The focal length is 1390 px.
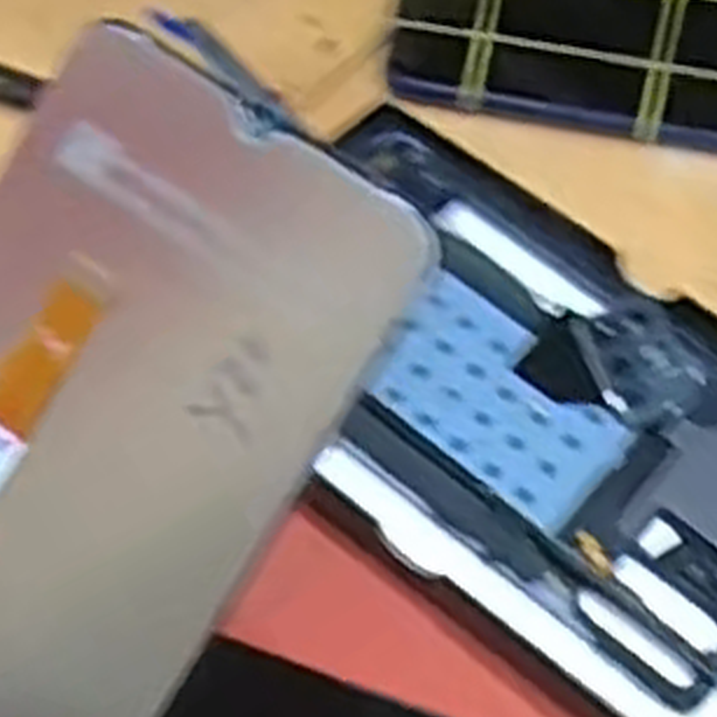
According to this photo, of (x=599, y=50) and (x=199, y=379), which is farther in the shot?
(x=599, y=50)

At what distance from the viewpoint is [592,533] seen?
1.073ft

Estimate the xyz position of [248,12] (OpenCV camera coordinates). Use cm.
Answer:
(-3.3, -10.3, 40.8)

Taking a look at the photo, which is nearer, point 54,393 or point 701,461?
point 54,393

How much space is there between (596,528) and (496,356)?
0.171 feet

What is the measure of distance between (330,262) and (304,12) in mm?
222

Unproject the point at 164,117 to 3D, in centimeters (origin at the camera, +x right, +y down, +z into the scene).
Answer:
(-3.0, -3.8, 21.6)

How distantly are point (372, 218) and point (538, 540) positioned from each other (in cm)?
14.2

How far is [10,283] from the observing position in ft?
0.731

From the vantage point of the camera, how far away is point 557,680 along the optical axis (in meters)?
0.312

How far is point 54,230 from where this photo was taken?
22.1cm

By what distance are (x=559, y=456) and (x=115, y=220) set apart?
0.514ft

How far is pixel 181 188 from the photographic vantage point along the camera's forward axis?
0.711ft

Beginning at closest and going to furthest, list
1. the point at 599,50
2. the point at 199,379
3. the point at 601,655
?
the point at 199,379
the point at 601,655
the point at 599,50

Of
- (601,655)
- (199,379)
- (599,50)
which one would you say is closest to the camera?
(199,379)

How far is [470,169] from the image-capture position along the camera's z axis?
38.2cm

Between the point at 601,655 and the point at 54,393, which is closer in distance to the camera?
the point at 54,393

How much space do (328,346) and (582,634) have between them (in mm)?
139

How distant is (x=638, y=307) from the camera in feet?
1.173

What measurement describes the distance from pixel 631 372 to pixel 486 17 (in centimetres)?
11.8

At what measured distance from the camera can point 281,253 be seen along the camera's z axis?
21.0cm

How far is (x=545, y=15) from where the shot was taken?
1.326ft

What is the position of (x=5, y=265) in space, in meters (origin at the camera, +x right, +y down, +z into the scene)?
(-0.057, -0.015, 0.223)
